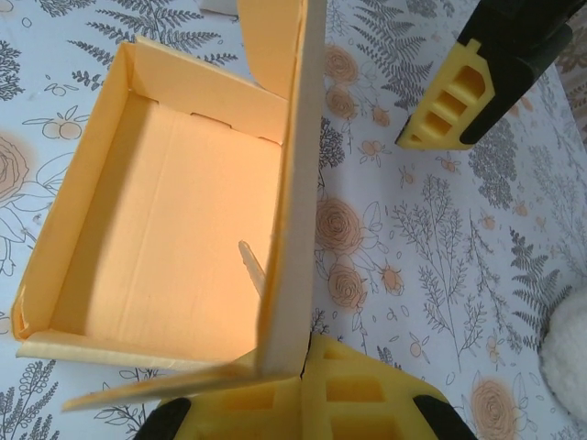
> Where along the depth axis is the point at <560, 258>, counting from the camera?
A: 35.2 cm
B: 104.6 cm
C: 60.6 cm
A: 35.2 cm
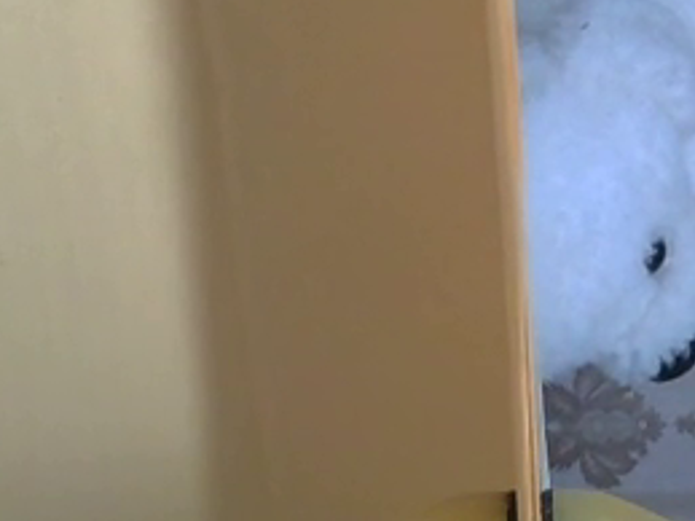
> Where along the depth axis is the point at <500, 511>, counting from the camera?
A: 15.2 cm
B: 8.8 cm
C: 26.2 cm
B: 8.8 cm
